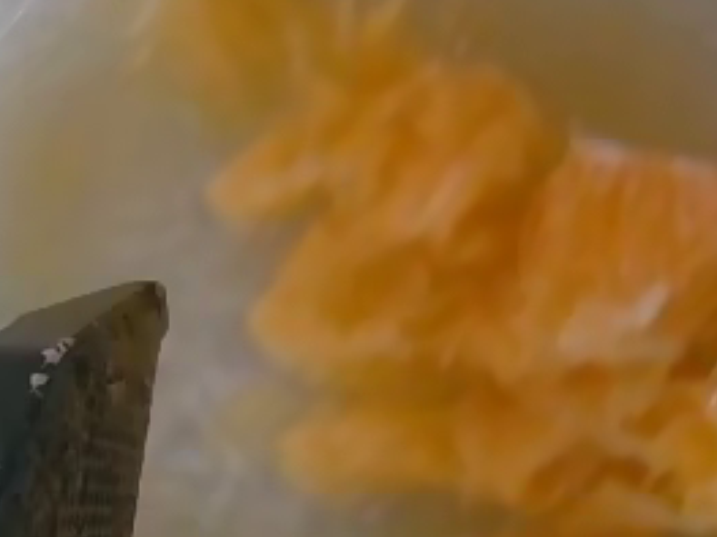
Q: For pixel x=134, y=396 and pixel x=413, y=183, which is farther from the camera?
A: pixel x=413, y=183
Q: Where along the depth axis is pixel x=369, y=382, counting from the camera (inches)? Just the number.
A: 5.4
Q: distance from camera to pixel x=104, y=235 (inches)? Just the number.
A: 5.9
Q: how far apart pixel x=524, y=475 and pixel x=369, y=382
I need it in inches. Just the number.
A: 0.9
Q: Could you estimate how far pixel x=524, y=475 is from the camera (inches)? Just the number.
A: 5.1
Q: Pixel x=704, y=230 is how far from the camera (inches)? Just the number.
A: 4.9
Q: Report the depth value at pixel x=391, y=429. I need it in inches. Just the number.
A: 5.4
